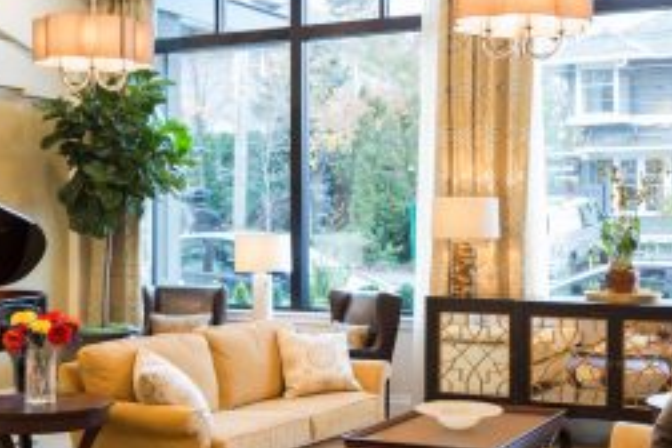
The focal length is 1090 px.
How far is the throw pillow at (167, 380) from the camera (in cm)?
465.6
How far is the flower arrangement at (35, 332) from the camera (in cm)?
451.6
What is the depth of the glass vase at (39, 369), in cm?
449.2
